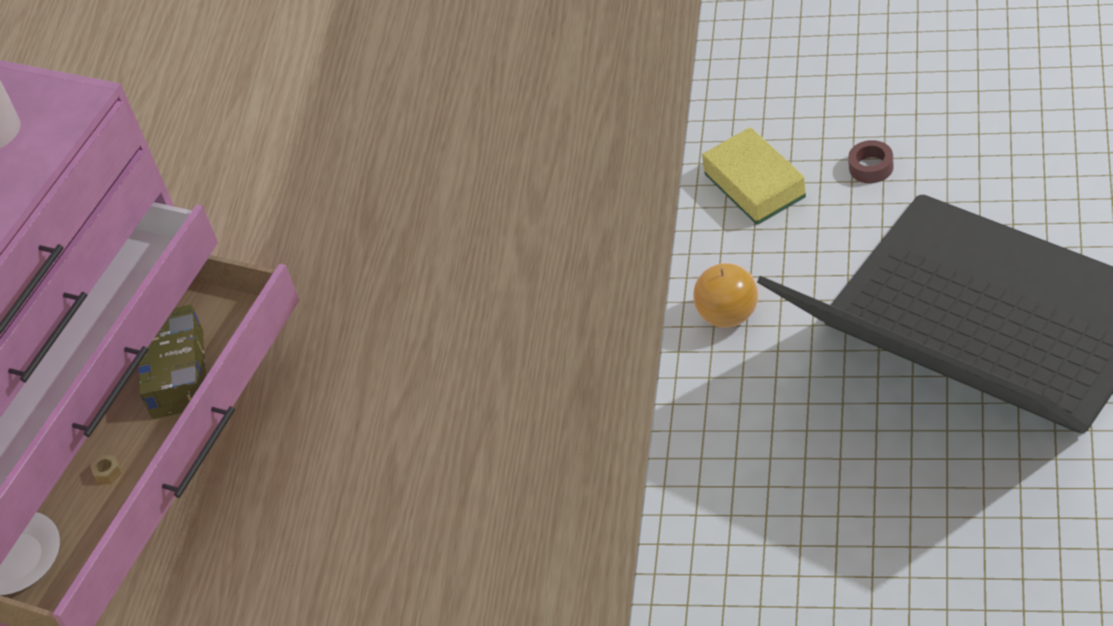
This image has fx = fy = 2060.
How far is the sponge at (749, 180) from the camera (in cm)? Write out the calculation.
Physical size ≈ 7.6 cm
Edge pixels: (731, 199), (777, 151)
Apparent size = √((777 − 731)² + (199 − 151)²) = 66 px
Depth = focal length × physical size ÷ apparent size = 2060 × 7.6 ÷ 66 = 237.2 cm
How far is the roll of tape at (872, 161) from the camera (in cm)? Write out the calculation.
Physical size ≈ 4.9 cm
Edge pixels: (849, 161), (893, 161)
Apparent size = 893 − 849 = 44 px
Depth = focal length × physical size ÷ apparent size = 2060 × 4.9 ÷ 44 = 229.4 cm
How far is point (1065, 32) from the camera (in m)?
2.390
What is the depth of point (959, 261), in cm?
217.3
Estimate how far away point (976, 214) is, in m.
2.213
